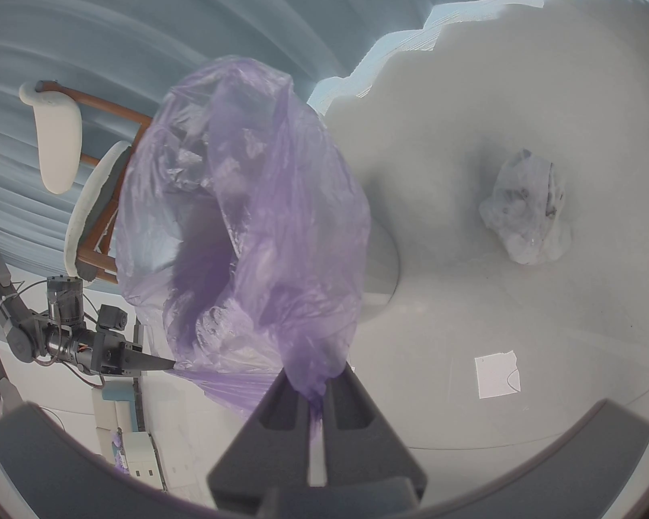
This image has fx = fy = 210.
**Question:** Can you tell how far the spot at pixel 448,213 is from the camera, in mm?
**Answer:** Around 257 millimeters.

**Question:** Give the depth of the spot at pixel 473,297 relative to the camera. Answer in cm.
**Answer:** Around 20.7 centimeters.

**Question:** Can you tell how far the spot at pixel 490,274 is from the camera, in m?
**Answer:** Around 0.200 meters.

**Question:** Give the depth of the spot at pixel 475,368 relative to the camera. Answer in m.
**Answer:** Around 0.187 meters.

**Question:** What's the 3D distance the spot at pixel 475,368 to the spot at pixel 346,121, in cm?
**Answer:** Around 51.3 centimeters.

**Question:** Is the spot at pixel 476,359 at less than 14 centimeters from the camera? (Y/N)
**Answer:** N.

